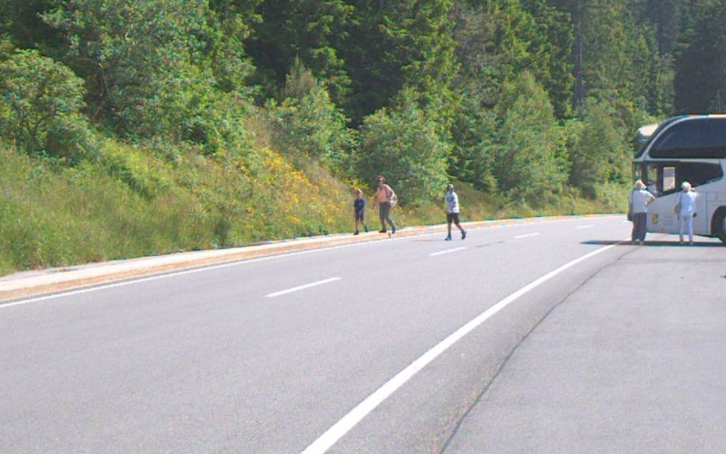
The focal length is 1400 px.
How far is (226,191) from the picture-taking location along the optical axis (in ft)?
134

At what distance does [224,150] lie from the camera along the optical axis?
44.1 metres

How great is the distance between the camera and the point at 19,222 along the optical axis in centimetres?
2667

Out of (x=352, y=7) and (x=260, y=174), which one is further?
(x=352, y=7)

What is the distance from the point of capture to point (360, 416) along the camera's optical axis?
30.1 feet

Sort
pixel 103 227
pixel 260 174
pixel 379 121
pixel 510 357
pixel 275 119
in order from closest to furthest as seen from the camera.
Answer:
1. pixel 510 357
2. pixel 103 227
3. pixel 260 174
4. pixel 275 119
5. pixel 379 121

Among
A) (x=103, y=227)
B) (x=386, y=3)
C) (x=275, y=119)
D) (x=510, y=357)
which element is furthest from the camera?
(x=386, y=3)

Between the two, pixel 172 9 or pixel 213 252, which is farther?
pixel 172 9

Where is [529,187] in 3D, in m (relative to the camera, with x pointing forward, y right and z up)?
(78.63, 9.35, 2.16)

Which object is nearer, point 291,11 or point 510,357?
point 510,357

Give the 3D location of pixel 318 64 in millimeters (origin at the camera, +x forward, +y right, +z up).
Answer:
(63238, -2023, 7023)

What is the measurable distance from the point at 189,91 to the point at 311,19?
76.1 feet

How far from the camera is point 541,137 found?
78791 millimetres

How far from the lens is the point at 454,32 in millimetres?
77836

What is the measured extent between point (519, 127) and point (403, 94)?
17039 mm

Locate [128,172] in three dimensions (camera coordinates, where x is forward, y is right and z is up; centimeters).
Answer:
(3438, -576, 129)

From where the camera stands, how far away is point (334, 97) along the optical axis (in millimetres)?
63140

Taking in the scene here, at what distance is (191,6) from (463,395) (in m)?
29.0

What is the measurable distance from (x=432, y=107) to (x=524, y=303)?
157ft

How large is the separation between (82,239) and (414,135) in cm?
3097

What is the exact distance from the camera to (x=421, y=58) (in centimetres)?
6511

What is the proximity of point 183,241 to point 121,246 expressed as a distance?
10.9 feet

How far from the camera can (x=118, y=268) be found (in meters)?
25.1
